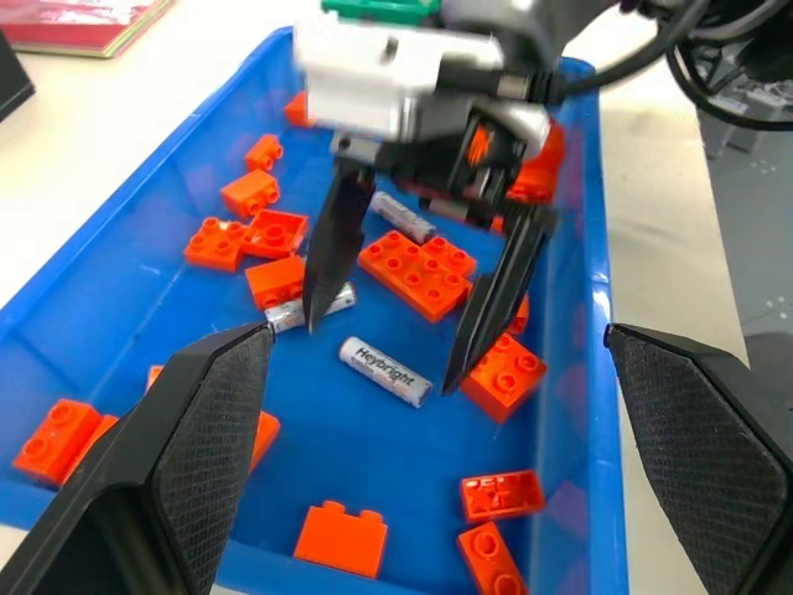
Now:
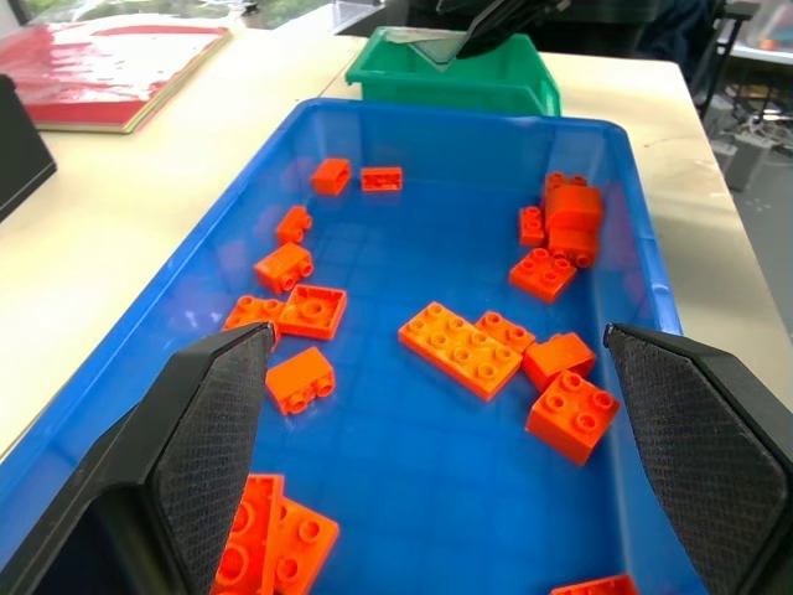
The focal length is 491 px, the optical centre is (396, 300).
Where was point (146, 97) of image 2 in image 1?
[127, 21]
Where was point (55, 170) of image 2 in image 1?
[32, 92]
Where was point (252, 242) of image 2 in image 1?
[220, 166]
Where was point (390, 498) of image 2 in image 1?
[332, 403]
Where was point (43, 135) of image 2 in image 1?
[22, 57]
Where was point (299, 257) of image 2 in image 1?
[265, 183]
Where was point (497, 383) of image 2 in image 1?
[442, 307]
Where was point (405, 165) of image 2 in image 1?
hidden
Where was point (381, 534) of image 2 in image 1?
[319, 433]
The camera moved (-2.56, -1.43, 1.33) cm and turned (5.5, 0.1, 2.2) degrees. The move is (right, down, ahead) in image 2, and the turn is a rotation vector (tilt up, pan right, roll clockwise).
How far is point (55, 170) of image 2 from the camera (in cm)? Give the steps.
In image 1: (32, 92)
Lens distortion: too large to triangulate
Estimated depth ≈ 41.7 cm
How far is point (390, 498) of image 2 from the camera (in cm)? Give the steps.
In image 1: (332, 403)
Lens distortion: small
Without the rotation = (332, 403) rotated by (-5.5, -0.1, -2.2) degrees = (335, 456)
Disparity in x = 335 - 390 = -55 px
Pixels from centre = 335 - 396 = -61 px
Depth = (focal length × move right - pixels from centre × move ahead) / disparity = (491 × (-2.56) - (-61) × 1.33) / (-55) = (-1256.96 - (-81.13)) / (-55) = -1175.83 / (-55) = 21.4 cm
